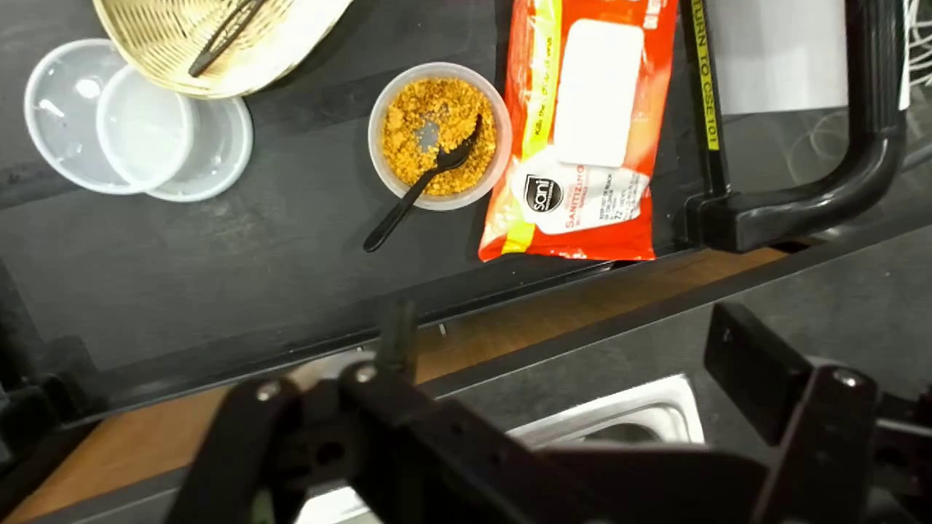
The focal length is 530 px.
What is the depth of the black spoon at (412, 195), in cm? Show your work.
Real size ~ 15.1 cm
Endpoints: (363, 245), (480, 128)
Size in the image = sqrt((480 - 363)**2 + (245 - 128)**2) = 165 px
Depth = focal length * real size / size in the image = 530 * 15.1 / 165 = 48.5 cm
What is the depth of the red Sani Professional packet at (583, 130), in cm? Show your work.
Real size ~ 12.9 cm
Endpoints: (513, 124), (659, 137)
Size in the image = sqrt((659 - 513)**2 + (137 - 124)**2) = 147 px
Depth = focal length * real size / size in the image = 530 * 12.9 / 147 = 46.5 cm
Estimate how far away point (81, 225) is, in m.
0.460
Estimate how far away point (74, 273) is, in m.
0.470
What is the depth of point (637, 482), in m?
0.086
